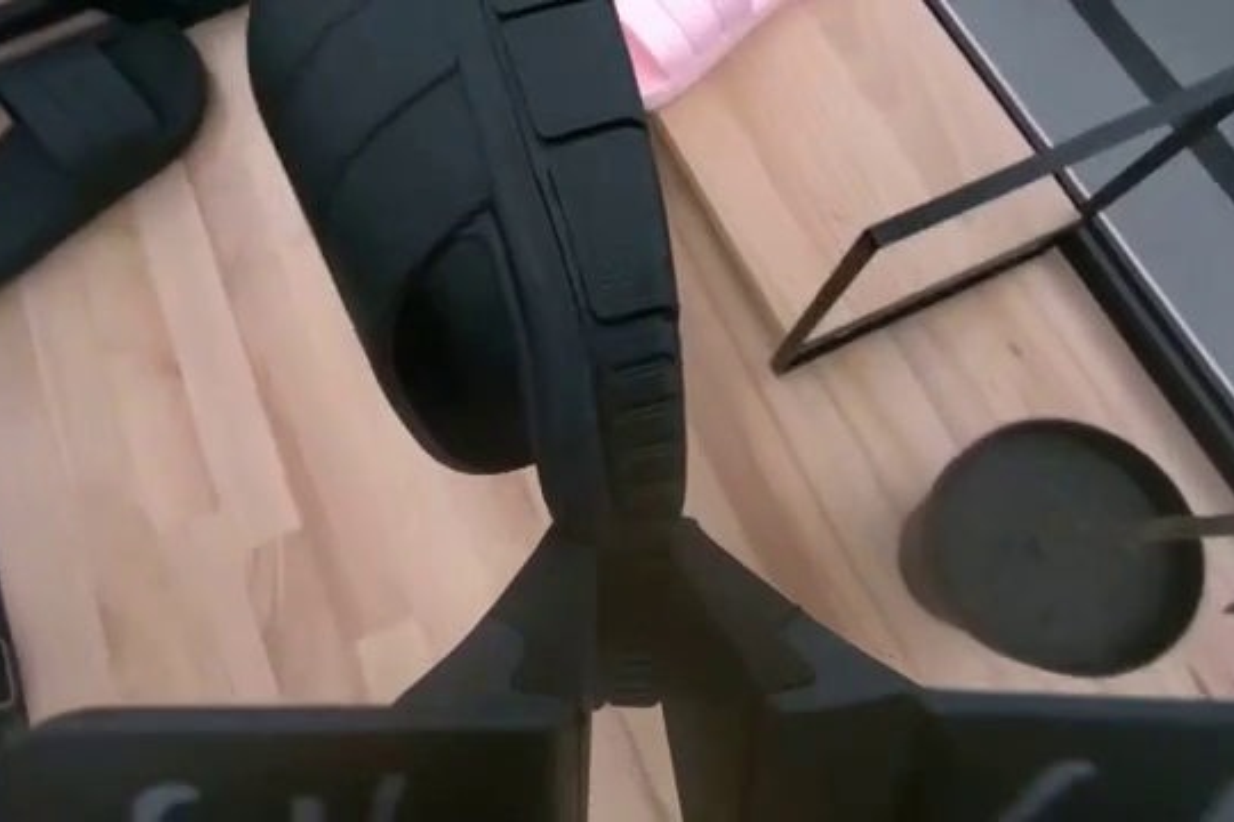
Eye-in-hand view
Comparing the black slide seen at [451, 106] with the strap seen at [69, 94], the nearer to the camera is the black slide.
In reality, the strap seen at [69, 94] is 9 centimetres wide.
